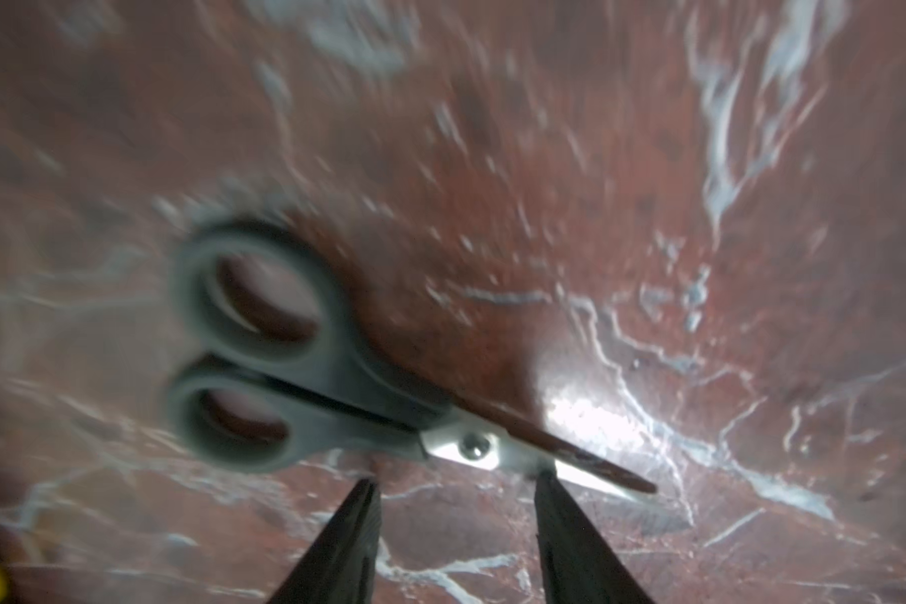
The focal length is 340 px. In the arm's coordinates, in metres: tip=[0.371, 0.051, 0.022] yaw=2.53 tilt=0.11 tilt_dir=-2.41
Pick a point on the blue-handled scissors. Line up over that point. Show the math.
Blue-handled scissors: at (348, 401)
Spot straight below the gripper: (456, 476)
Gap right in the picture ≈ -0.025 m
Gap up in the picture ≈ 0.032 m
Picture right, in the arm's axes = (cos(yaw), sin(yaw)) = (cos(2.53), sin(2.53)) = (-0.819, 0.574)
Picture up, in the arm's axes = (-sin(yaw), cos(yaw)) = (-0.574, -0.819)
Move = gap right × picture right + gap up × picture up = -0.025 × (-0.819, 0.574) + 0.032 × (-0.574, -0.819) = (0.002, -0.041) m
Target = tip + move = (0.371, 0.051) + (0.002, -0.041) = (0.373, 0.010) m
Length of the move = √(0.002² + (-0.041)²) = 0.041 m
Lined up before moving (within 0.02 m)? 0.041 ≥ 0.02, so no
